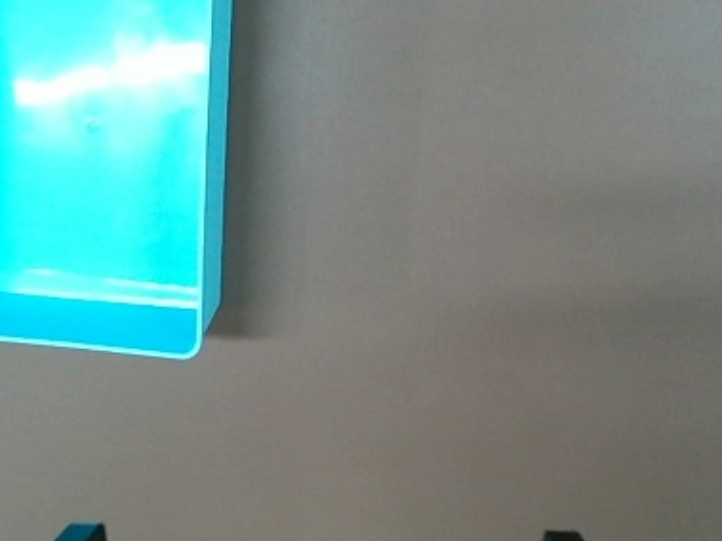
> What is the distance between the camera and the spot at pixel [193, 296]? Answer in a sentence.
Its depth is about 64.8 centimeters.
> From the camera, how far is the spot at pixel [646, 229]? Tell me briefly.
Maybe 61.1 centimeters.
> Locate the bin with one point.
[71, 134]
